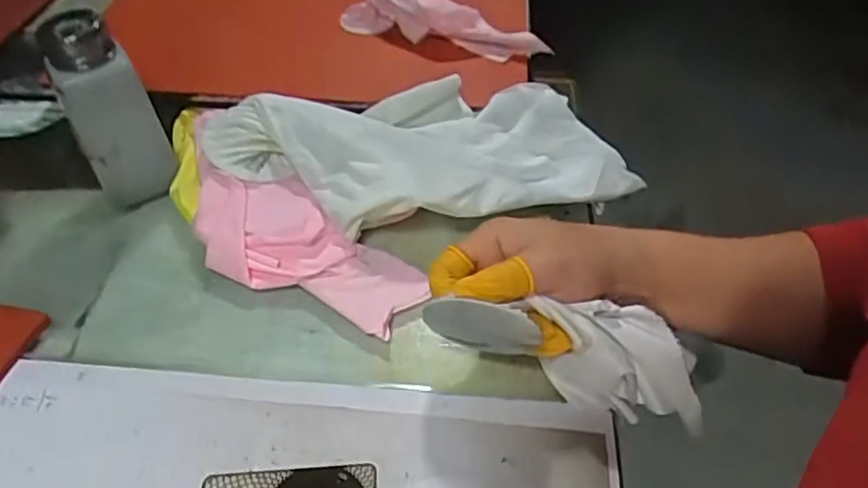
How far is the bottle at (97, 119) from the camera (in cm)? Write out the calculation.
Edge pixels: (63, 11), (152, 198)
Actual size ≈ 13.9 cm
Apparent size = sqrt((152 - 63)^2 + (198 - 11)^2) = 207 px
Focal length ≈ 630 px
Depth = focal length * actual size / apparent size = 630 * 13.9 / 207 = 42.3 cm
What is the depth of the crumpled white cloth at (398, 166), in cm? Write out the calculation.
Edge pixels: (214, 166), (591, 129)
Actual size ≈ 26.8 cm
Apparent size = sqrt((591 - 214)^2 + (166 - 129)^2) = 379 px
Depth = focal length * actual size / apparent size = 630 * 26.8 / 379 = 44.5 cm
